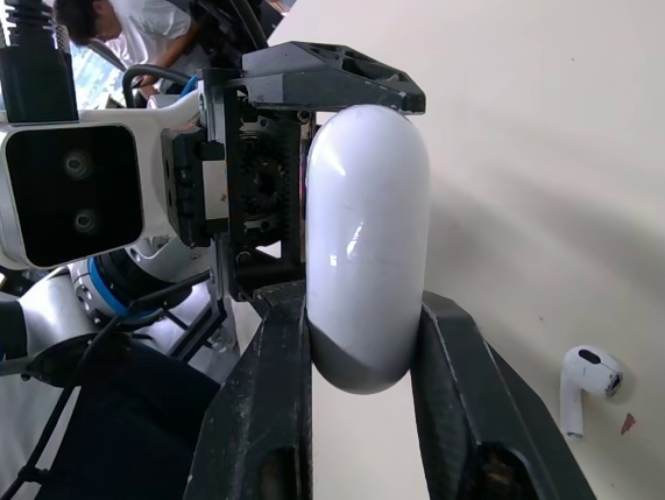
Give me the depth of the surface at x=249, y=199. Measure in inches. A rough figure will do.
about 6 inches
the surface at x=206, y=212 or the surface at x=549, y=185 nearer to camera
the surface at x=206, y=212
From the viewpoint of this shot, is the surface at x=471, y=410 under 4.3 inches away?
yes
